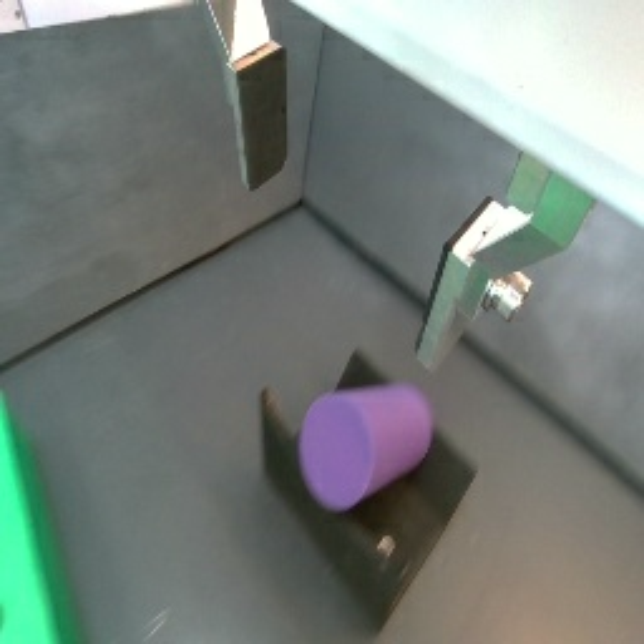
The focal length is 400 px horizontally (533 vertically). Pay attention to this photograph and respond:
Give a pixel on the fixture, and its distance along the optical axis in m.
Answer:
(403, 516), 0.290 m

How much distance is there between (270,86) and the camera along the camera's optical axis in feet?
0.46

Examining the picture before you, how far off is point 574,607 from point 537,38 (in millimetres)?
310

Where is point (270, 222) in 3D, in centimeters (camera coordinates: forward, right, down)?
(50.4, -5.6, -9.8)

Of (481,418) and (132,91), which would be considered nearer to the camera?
(481,418)

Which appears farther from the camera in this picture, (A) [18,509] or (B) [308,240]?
(B) [308,240]

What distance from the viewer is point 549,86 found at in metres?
0.06

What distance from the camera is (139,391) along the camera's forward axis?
1.138ft

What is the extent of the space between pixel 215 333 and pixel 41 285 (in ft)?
0.53

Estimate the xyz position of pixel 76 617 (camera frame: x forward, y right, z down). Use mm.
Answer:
(248, -151, 140)

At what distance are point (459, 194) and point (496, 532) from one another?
25.8 centimetres

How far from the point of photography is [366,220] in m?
0.47

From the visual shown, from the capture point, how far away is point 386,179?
0.47 meters

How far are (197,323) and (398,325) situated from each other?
20.7cm

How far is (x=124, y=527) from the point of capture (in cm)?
28.1

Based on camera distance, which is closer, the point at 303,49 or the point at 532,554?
the point at 532,554

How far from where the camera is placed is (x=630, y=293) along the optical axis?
341 mm

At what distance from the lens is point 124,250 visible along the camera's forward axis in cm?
40.2
